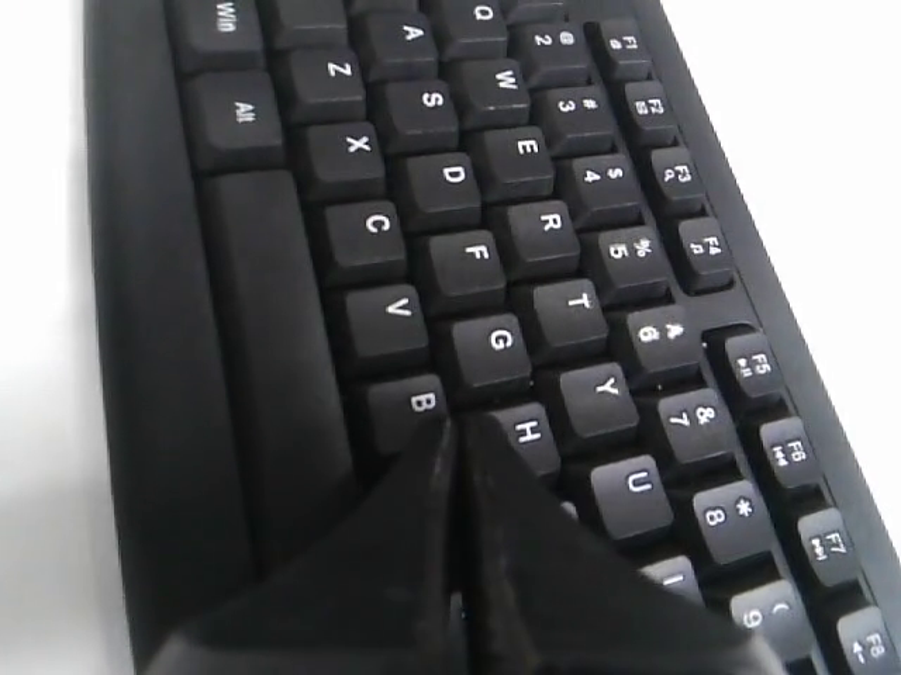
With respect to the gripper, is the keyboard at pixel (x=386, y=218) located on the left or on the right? Left
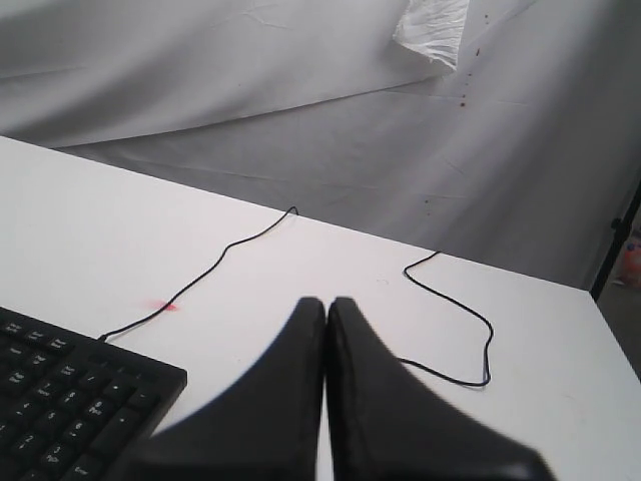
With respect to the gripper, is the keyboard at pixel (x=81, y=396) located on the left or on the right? Left
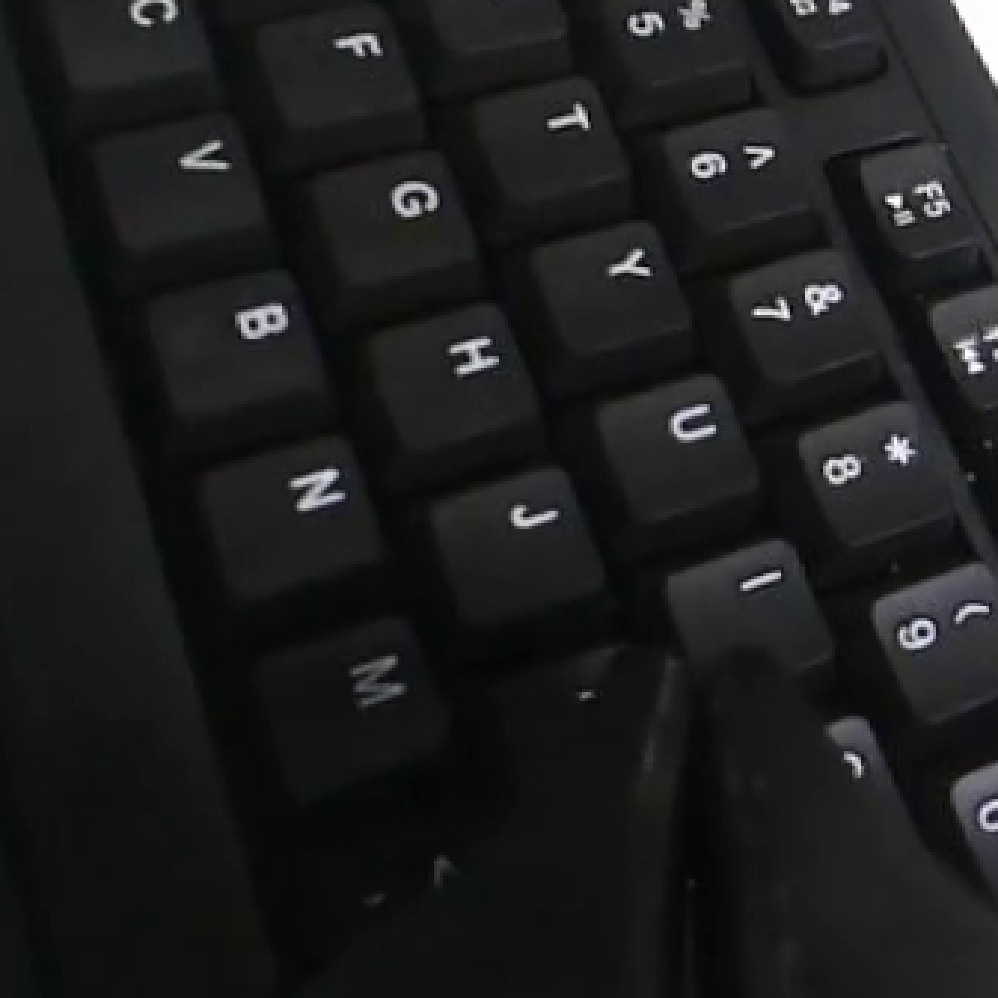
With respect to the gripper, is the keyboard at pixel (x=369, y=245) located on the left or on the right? Left
